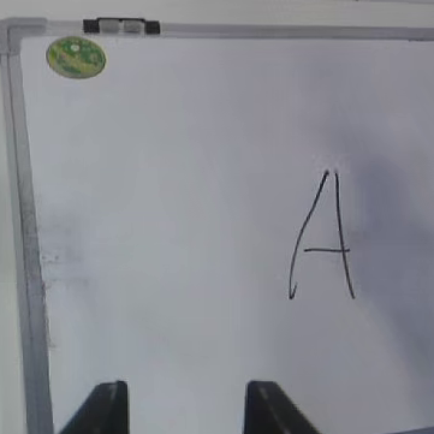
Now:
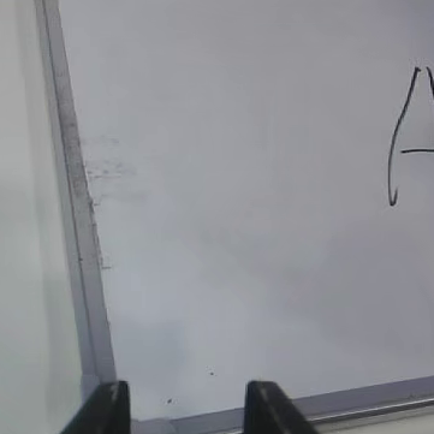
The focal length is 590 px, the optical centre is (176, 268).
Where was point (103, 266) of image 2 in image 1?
[51, 345]
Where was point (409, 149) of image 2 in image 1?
[310, 248]
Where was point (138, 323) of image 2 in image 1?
[77, 399]
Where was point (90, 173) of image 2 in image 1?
[44, 258]
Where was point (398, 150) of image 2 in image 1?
[301, 249]
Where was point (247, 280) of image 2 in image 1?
[169, 363]
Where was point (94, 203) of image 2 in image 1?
[46, 287]
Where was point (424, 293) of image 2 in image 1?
[308, 378]
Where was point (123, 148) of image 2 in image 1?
[73, 236]
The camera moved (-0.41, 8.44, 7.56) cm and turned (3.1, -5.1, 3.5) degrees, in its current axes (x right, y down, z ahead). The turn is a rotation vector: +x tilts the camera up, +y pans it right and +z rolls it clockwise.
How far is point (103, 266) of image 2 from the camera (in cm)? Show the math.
In image 1: (51, 345)
Lens distortion: small
Without the rotation = (51, 345) rotated by (-3.1, 5.1, -3.5) degrees = (110, 382)
Shift in y = 382 - 266 = 116 px
Pixels from centre = 382 - 268 = 114 px
Depth = (focal length * move down - pixels from centre * move ahead) / shift = (590 * 8.44 - 114 * 7.56) / 116 = (4979.6 - 861.84) / 116 = 4117.76 / 116 = 35.5 cm
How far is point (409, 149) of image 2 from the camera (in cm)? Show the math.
In image 1: (310, 248)
Lens distortion: small
Without the rotation = (310, 248) rotated by (-3.1, 5.1, -3.5) degrees = (366, 270)
Shift in y = 270 - 149 = 121 px
Pixels from centre = 270 - 268 = 2 px
Depth = (focal length * move down - pixels from centre * move ahead) / shift = (590 * 8.44 - 2 * 7.56) / 121 = (4979.6 - 15.12) / 121 = 4964.48 / 121 = 41.0 cm
